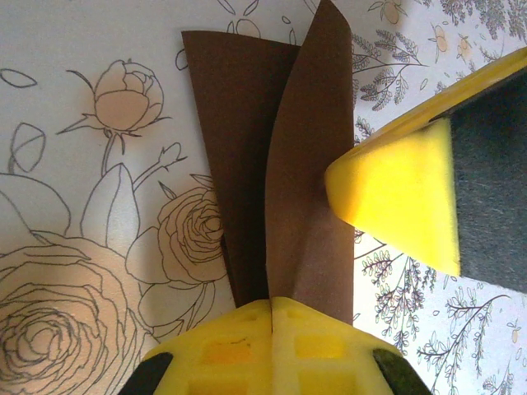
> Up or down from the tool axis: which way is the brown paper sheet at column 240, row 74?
up
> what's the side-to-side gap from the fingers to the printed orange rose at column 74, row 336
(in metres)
left: 0.043 m
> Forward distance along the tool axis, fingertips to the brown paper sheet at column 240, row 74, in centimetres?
about 3.6 cm
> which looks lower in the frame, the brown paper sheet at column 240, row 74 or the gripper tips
the gripper tips
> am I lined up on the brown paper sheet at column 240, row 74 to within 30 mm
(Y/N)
N
